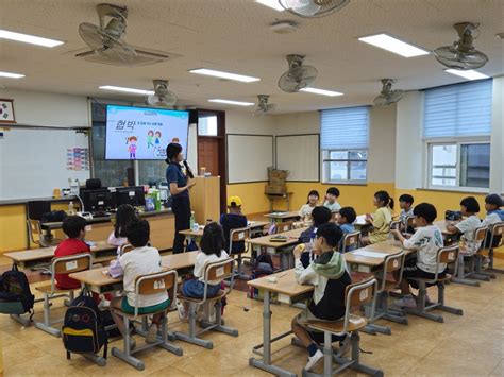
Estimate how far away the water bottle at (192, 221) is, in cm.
577.3
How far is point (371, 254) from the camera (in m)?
4.156
